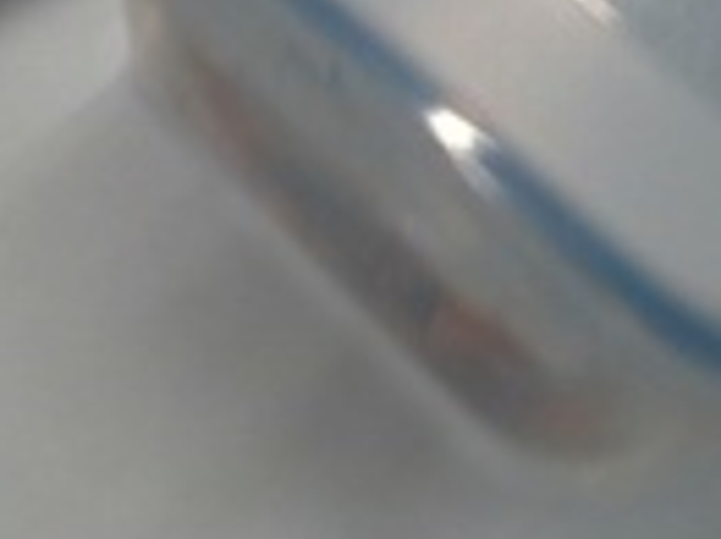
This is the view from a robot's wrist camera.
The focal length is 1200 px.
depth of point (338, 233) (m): 0.198
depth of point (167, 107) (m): 0.204
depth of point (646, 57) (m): 0.133
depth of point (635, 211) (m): 0.124
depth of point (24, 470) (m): 0.174
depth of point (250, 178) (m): 0.200
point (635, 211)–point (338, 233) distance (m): 0.080
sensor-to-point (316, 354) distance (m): 0.188
